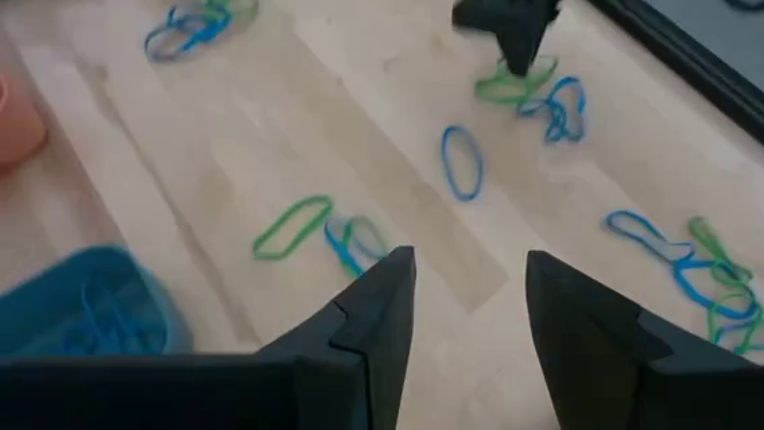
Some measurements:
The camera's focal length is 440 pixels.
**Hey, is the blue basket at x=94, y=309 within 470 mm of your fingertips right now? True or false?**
true

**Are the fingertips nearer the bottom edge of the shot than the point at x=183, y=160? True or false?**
true

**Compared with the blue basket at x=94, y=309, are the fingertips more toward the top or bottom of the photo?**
top

